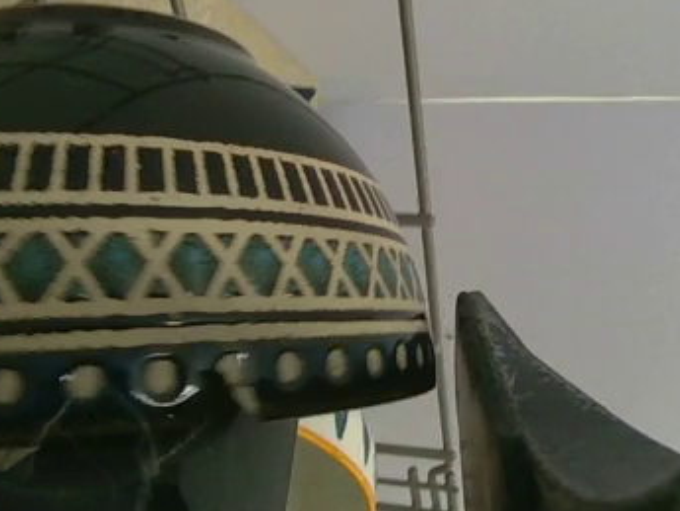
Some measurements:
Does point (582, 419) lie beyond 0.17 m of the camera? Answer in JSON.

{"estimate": false}

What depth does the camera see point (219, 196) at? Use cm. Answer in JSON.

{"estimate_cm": 9.7}

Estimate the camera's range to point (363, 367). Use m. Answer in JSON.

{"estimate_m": 0.103}

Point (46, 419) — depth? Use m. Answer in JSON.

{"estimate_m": 0.082}

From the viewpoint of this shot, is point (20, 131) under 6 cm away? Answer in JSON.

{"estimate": false}

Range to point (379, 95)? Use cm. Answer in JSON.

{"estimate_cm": 67.4}

